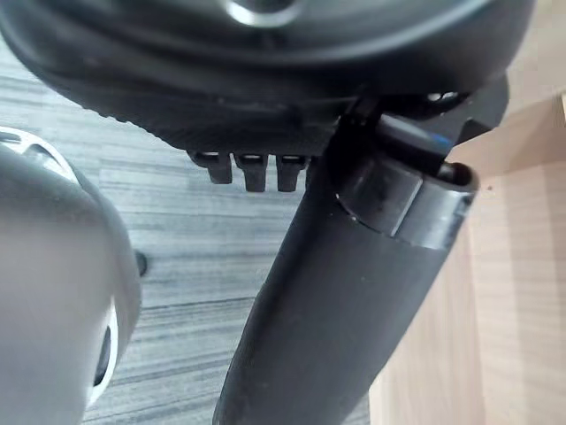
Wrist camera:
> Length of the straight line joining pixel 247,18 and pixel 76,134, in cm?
62.0
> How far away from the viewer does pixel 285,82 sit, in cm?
4.4
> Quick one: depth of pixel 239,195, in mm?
604
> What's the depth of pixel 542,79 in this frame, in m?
0.344
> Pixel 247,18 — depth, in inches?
1.4
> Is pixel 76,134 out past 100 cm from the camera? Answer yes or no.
No
